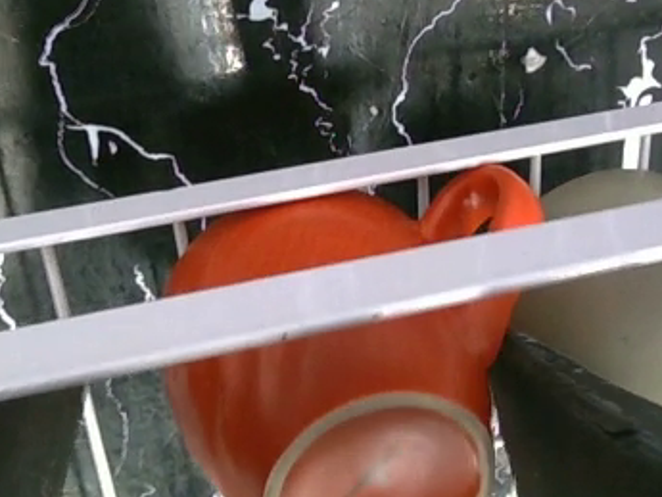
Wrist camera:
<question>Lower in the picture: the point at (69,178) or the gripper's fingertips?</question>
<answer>the gripper's fingertips</answer>
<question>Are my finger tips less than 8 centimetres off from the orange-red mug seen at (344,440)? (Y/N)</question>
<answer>Y</answer>
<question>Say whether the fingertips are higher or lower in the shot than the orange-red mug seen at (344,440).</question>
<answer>higher</answer>
